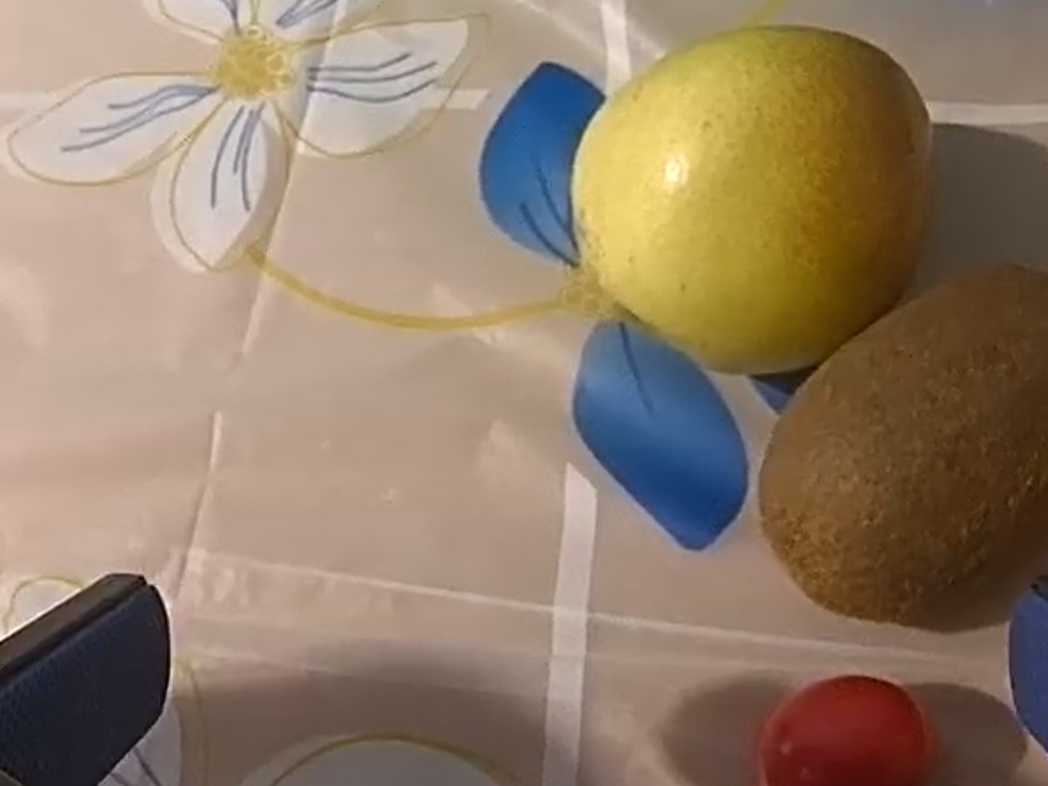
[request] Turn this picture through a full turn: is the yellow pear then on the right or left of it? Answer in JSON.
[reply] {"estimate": "right"}
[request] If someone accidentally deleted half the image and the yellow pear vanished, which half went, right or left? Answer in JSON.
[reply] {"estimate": "right"}
